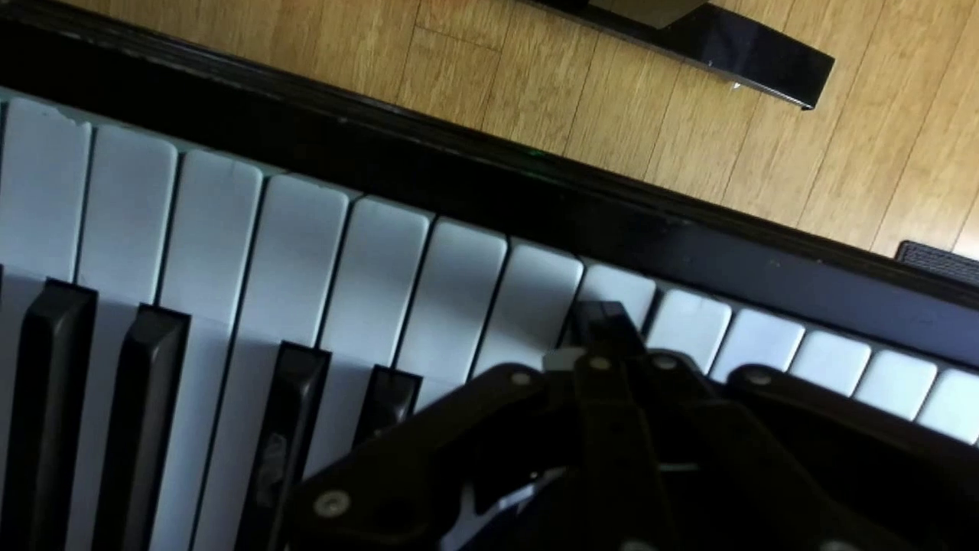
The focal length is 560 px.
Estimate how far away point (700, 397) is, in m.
0.110
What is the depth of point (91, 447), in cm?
17.6
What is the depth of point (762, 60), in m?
0.763
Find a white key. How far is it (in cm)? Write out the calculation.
Position in the image: (615, 284)
Edges: (583, 280), (651, 304)
Size in the image = √((651 - 583)² + (304 - 280)²) = 72 px
Real size ≈ 2.2 cm
Distance from the camera = focal length × real size / size in the image = 560 × 2.2 / 72 = 17.1 cm
